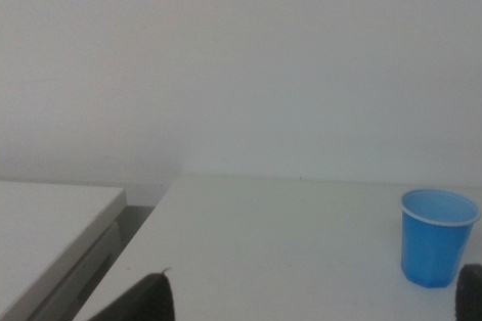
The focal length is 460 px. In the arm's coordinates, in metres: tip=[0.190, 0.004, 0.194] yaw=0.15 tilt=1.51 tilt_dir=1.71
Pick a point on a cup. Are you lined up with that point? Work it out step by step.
Cup: at (430, 255)
Where the gripper would land if lowered straight down: below the picture
Gap right in the picture ≈ 0.119 m
Gap up in the picture ≈ 0.248 m
Picture right, in the arm's axes = (cos(yaw), sin(yaw)) = (cos(0.15), sin(0.15)) = (0.989, 0.149)
Picture up, in the arm's axes = (-sin(yaw), cos(yaw)) = (-0.149, 0.989)
Move = gap right × picture right + gap up × picture up = 0.119 × (0.989, 0.149) + 0.248 × (-0.149, 0.989) = (0.081, 0.263) m
Goal = tip + move = (0.190, 0.004) + (0.081, 0.263) = (0.271, 0.267) m
Distance to move = √(0.081² + 0.263²) = 0.275 m
Lined up (within 0.02 m)? 0.275 ≥ 0.02, so no
